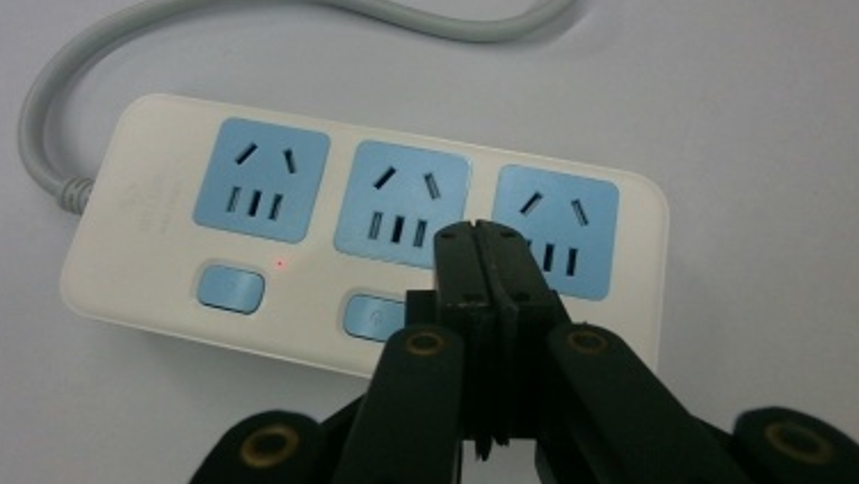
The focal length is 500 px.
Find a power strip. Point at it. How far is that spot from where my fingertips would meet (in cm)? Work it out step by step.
Where the fingertips would meet: pixel (479, 256), depth ≈ 11.2 cm
Power strip: pixel (263, 218), depth ≈ 14.1 cm
Ahead = object depth − fingertip depth = 14.1 − 11.2 = 2.9 cm
Right of the fingertips ≈ -5.9 cm
Down from the fingertips ≈ -0.9 cm
Total distance = √(ahead² + right² + down²) = √(2.9² + (-5.9)² + (-0.9)²) = 6.6 cm
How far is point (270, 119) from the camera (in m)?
0.149
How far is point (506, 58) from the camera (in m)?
0.185
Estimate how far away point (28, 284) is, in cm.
16.9
